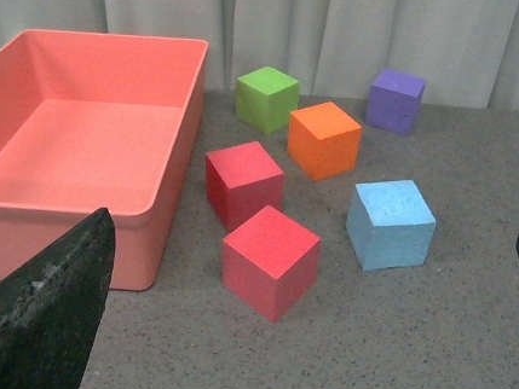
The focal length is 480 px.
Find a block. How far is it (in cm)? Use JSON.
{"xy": [270, 253], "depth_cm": 38.9}
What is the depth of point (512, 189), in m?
0.570
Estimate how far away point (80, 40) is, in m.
0.627
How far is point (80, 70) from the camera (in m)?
0.649
